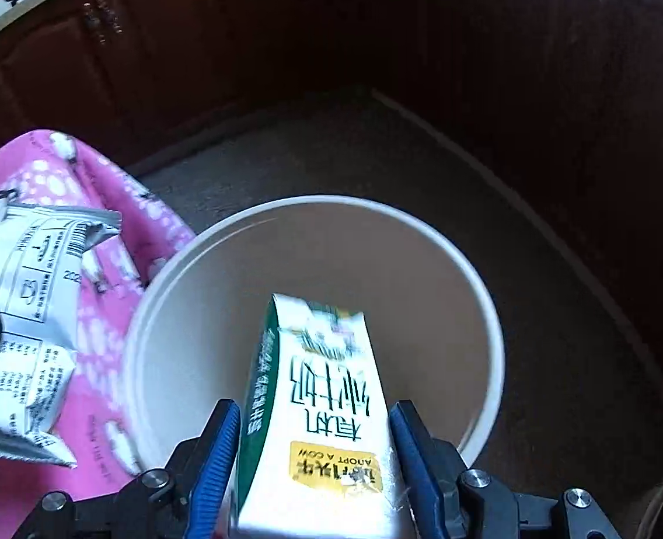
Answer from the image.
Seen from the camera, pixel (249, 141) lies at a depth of 121 cm.
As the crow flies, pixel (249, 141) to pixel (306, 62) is 36 cm.
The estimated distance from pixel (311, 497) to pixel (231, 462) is 3 cm.
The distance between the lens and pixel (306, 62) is 115 cm.
